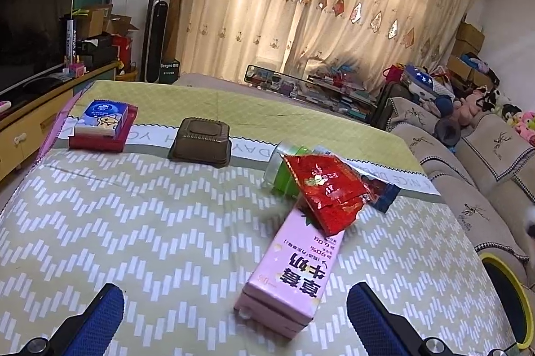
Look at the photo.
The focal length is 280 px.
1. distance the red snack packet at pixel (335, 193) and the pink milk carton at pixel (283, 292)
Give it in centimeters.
11.7 cm
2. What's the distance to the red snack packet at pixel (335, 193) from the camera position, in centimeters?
23.8 cm
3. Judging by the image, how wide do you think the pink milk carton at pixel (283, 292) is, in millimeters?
47 mm
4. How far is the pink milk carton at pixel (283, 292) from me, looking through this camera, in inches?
6.5 in
